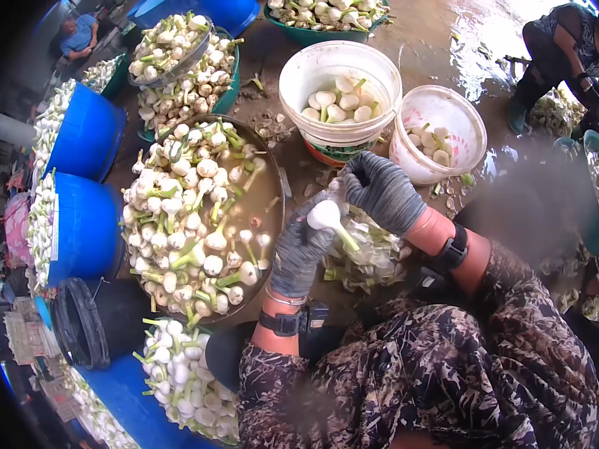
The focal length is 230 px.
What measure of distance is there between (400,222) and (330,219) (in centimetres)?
9.0

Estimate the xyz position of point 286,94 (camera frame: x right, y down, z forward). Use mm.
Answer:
(-49, -398, 622)

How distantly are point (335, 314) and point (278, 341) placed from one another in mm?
453

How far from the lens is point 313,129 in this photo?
1.543ft

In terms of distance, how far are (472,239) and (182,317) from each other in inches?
29.97

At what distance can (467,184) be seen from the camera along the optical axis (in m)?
0.644

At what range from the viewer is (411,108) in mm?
576

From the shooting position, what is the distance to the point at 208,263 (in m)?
0.577

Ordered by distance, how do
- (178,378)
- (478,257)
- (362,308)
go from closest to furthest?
1. (478,257)
2. (362,308)
3. (178,378)

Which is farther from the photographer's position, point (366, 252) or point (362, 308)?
point (366, 252)

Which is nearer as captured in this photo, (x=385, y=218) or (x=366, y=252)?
(x=385, y=218)

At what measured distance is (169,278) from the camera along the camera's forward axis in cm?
54.7

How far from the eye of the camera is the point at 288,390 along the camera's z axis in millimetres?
292

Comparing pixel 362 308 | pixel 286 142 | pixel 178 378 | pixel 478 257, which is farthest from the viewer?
pixel 286 142

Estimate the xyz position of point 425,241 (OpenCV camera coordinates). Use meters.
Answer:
(0.154, 0.021, 0.252)

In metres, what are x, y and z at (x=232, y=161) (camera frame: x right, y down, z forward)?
(-0.193, -0.180, 0.621)

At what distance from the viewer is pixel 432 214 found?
10.33 inches

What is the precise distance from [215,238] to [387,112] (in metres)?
0.514

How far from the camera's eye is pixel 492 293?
0.728ft

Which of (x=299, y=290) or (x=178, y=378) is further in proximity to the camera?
(x=178, y=378)

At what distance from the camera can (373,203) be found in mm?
271

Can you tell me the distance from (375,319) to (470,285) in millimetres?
178

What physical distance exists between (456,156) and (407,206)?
54.3 centimetres
